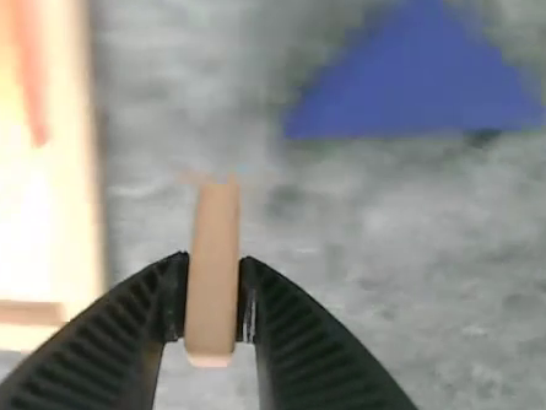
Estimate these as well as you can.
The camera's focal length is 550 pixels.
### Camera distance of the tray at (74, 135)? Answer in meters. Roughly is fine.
0.14

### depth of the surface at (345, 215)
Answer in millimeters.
155

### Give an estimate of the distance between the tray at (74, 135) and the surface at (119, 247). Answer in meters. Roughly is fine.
0.04

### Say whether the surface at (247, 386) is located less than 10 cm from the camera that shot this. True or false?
false

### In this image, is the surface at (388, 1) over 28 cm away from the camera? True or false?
false

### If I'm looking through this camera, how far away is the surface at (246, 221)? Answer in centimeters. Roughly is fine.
15

